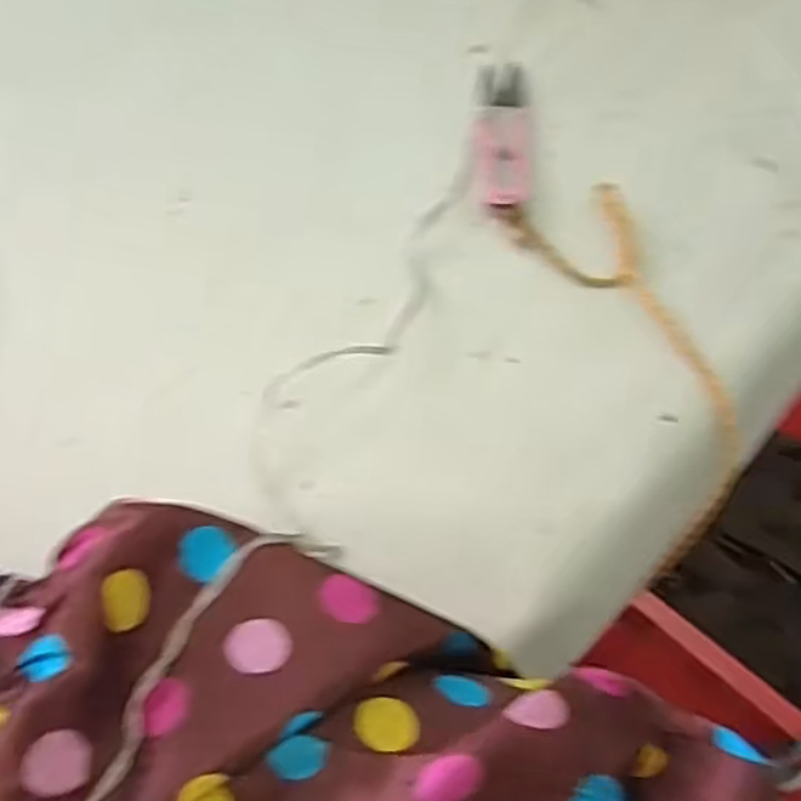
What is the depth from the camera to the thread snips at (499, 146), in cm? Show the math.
Edge pixels: (502, 65), (502, 210)
Real size parallel to the image plane: about 7.0 cm
Size in the image = 210 - 65 = 145 px
Focal length: about 890 px
Distance from the camera = focal length * real size / size in the image = 890 * 7.0 / 145 = 43.0 cm
